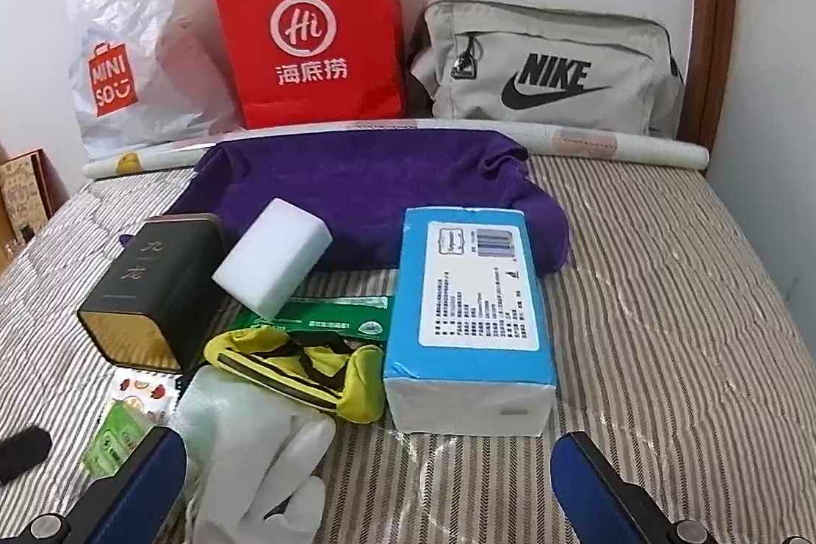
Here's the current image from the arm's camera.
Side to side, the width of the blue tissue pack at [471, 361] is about 87 millimeters.
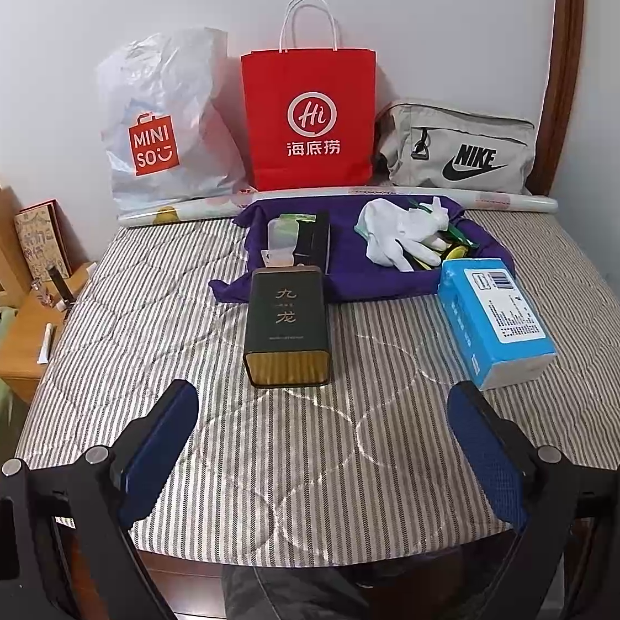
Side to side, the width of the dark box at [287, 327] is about 77 millimeters.
